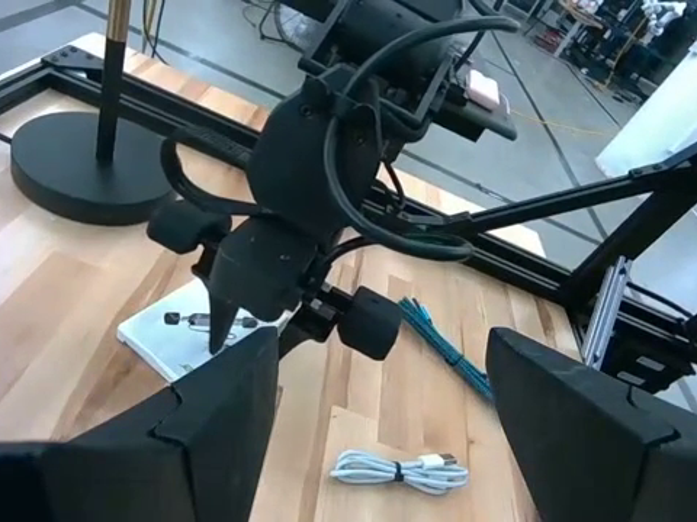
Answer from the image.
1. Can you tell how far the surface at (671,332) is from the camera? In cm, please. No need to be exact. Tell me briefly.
70 cm, roughly.
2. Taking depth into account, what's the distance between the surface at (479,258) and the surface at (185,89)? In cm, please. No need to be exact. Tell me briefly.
47 cm
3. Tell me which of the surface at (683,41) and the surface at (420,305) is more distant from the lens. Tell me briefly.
That would be the surface at (683,41).
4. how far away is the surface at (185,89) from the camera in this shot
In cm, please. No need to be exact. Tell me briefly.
66 cm or so.
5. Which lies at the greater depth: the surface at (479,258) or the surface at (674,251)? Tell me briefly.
The surface at (674,251) is more distant.
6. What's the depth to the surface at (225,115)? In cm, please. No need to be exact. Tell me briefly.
The surface at (225,115) sits about 66 cm away.
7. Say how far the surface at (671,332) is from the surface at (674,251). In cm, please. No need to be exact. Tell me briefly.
Roughly 313 cm in a straight line.
